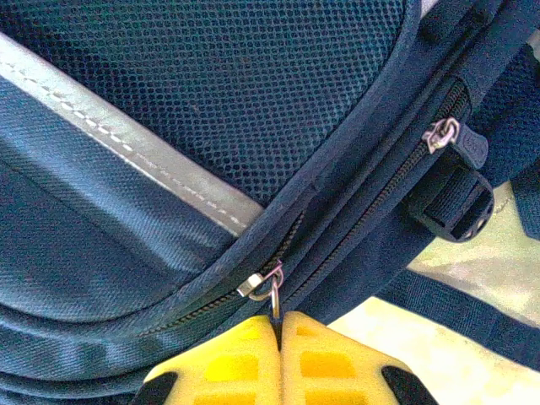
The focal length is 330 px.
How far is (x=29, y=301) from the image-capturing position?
10.5cm

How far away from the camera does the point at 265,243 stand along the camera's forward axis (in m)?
0.102

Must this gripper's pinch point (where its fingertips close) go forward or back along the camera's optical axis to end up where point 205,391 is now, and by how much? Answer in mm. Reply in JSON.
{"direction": "back", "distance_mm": 35}

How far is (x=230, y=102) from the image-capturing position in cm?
9.7

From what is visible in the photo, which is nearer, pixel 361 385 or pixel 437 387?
pixel 361 385

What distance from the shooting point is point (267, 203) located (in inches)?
3.79

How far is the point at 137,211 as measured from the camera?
0.102 meters

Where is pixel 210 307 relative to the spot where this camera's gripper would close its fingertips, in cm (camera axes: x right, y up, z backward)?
(-2.2, 0.2, -1.5)

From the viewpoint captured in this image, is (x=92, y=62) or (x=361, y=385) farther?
(x=92, y=62)

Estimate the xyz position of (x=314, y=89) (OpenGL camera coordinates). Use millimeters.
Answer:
(13, 34, -99)

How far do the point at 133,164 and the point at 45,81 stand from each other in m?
0.033

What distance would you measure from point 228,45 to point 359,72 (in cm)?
4.0

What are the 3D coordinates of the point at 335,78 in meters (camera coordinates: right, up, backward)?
(0.019, 0.038, -0.100)

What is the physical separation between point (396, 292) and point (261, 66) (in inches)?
6.24

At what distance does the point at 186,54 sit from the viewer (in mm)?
96

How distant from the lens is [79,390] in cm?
12.7

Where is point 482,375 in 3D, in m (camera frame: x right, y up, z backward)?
(0.130, -0.107, -0.201)

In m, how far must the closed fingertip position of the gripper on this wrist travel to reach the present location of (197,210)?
0.042

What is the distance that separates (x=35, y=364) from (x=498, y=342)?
240mm

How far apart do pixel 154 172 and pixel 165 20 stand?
1.74 inches

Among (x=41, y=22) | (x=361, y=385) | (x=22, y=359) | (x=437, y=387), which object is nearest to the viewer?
(x=361, y=385)

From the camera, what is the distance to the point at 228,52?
97mm

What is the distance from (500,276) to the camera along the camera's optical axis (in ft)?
0.678

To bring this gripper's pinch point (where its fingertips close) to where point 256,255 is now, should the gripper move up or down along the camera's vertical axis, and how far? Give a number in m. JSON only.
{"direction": "up", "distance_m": 0.020}

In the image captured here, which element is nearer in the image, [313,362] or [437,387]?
[313,362]

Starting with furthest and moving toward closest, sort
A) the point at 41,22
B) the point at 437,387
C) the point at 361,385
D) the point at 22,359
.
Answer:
the point at 437,387 → the point at 22,359 → the point at 41,22 → the point at 361,385

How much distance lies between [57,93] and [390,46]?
99 millimetres
